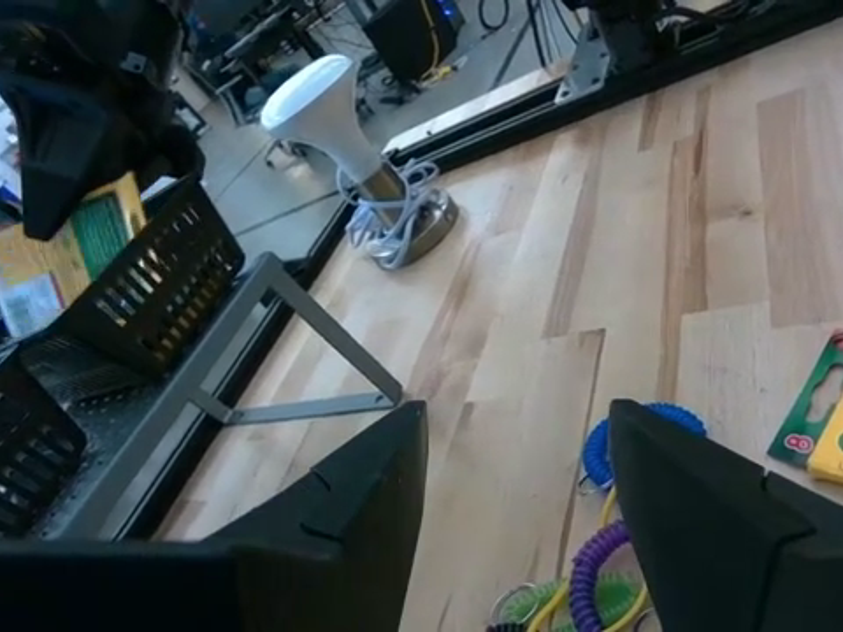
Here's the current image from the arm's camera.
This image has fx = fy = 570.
| gripper lateral delta to the black basket at pixel (x=115, y=343) (meters) | 0.170 left |
| fingertip plane to the black basket at pixel (x=115, y=343) (meters) | 0.140 |
